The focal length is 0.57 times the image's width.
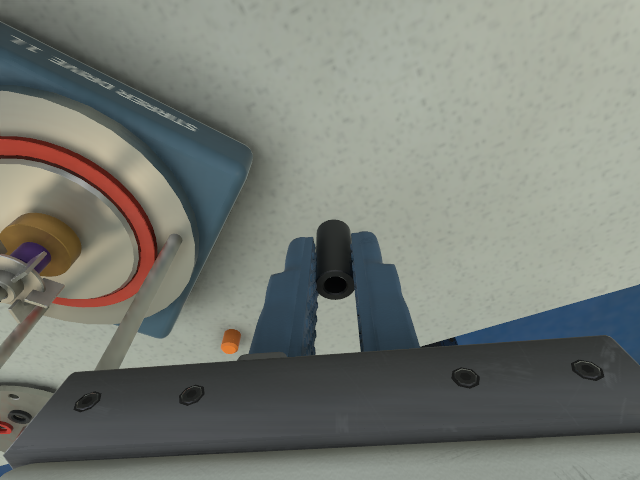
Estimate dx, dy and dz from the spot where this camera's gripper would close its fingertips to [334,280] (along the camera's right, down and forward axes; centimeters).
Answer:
(0.0, 1.1, -0.7)

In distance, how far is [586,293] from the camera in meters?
0.33

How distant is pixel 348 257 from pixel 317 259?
0.042ft

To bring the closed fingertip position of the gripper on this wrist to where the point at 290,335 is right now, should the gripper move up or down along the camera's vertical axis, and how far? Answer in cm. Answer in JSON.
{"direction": "down", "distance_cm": 2.0}

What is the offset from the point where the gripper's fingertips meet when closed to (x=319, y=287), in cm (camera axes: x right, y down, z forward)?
(-0.6, 1.2, -1.6)

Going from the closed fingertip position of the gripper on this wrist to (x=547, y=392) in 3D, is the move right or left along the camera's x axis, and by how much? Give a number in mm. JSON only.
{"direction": "right", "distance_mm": 31}

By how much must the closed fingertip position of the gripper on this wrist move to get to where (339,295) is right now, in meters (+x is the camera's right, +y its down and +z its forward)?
(0.002, 0.016, -0.013)

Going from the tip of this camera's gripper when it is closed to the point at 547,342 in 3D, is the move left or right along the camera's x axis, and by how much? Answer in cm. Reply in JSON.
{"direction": "right", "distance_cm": 3.8}

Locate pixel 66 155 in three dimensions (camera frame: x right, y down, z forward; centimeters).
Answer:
(-12.7, -4.2, 18.7)

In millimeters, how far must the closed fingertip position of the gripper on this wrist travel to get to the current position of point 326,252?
12

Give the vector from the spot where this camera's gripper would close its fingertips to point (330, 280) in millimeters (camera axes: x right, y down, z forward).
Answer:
(-2, 10, -8)

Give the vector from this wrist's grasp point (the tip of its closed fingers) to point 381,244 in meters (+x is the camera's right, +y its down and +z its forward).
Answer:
(0.042, -0.003, 0.131)

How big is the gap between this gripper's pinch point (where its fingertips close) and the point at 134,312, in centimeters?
9.5

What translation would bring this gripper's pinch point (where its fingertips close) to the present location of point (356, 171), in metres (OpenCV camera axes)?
(0.019, -0.054, 0.095)

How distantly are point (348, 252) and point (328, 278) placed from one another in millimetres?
14

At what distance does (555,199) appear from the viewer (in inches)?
10.71

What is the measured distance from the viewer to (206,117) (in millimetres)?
236

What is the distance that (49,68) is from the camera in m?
0.18

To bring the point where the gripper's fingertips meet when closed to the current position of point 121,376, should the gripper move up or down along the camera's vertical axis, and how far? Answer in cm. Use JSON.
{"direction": "down", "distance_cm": 2.2}

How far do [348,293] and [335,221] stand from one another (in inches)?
1.43
